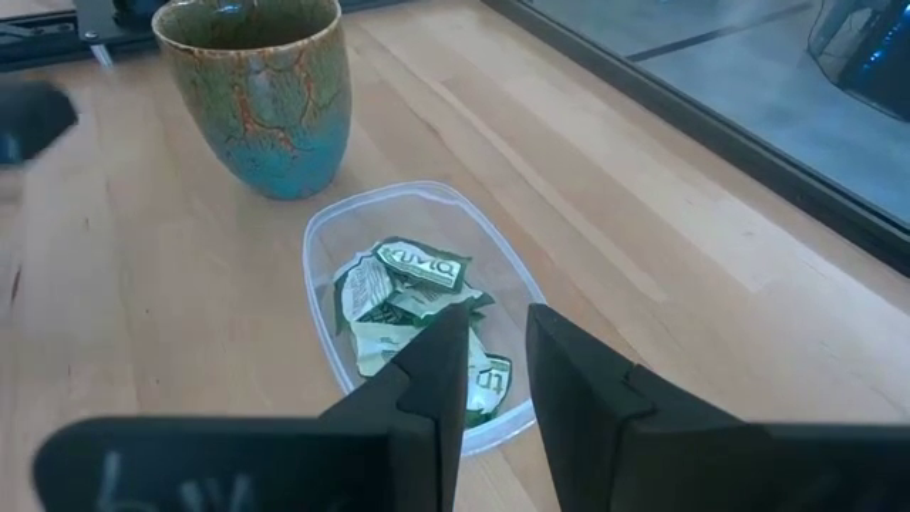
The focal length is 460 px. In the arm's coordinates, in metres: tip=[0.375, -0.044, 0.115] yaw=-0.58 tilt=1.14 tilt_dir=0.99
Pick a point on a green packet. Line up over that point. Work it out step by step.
Green packet: at (431, 268)
Where the gripper would land: (478, 501)
Error right in the picture: about -0.024 m
Error up in the picture: about 0.112 m
Picture right, in the arm's axes = (cos(yaw), sin(yaw)) = (cos(-0.58), sin(-0.58)) = (0.836, -0.548)
Picture up, in the arm's axes = (-sin(yaw), cos(yaw)) = (0.548, 0.836)
Move = error right * picture right + error up * picture up = -0.024 * (0.836, -0.548) + 0.112 * (0.548, 0.836) = (0.041, 0.107) m
Goal = tip + move = (0.375, -0.044) + (0.041, 0.107) = (0.416, 0.063) m
Length of the move = sqrt(0.041^2 + 0.107^2) = 0.115 m
Lined up before moving (within 0.02 m)? 0.115 >= 0.02, so no
